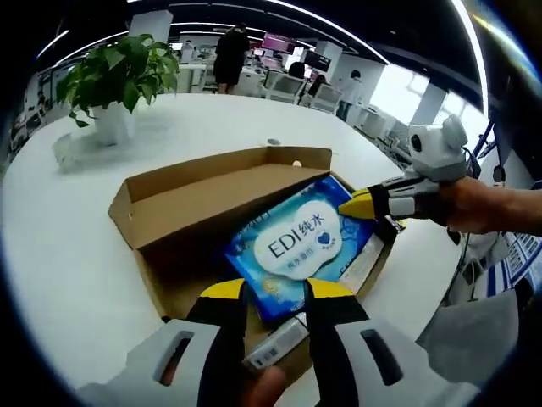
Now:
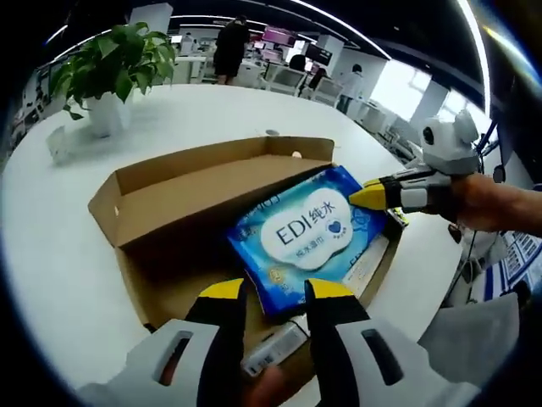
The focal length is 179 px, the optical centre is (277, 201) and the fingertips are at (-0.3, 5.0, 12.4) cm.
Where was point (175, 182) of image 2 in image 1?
[184, 191]
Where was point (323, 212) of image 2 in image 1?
[313, 224]
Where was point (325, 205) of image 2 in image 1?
[314, 217]
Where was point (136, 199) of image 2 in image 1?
[147, 206]
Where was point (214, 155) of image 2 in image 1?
[218, 165]
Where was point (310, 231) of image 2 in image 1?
[300, 243]
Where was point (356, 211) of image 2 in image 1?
[346, 221]
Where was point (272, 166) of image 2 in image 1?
[273, 176]
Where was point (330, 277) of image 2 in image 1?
[327, 279]
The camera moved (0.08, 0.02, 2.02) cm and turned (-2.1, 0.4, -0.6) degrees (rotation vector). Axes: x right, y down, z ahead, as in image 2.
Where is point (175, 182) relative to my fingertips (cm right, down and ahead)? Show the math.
In image 1: (184, 191)
Lens distortion: too large to triangulate
Estimated depth ≈ 22.0 cm
Right of the camera ≈ -14.2 cm
Down from the camera ≈ -2.7 cm
Offset = (right, down, depth) − fingertips = (-14.2, -2.7, 22.0) − (-0.3, 5.0, 12.4) = (-13.9, -7.7, 9.6) cm
If I closed now, would that point be between the fingertips? no
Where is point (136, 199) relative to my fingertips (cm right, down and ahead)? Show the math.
In image 1: (147, 206)
Lens distortion: too large to triangulate
Estimated depth ≈ 17.1 cm
Right of the camera ≈ -17.5 cm
Down from the camera ≈ -0.3 cm
Offset = (right, down, depth) − fingertips = (-17.5, -0.3, 17.1) − (-0.3, 5.0, 12.4) = (-17.2, -5.3, 4.7) cm
If I closed now, would that point be between the fingertips? no
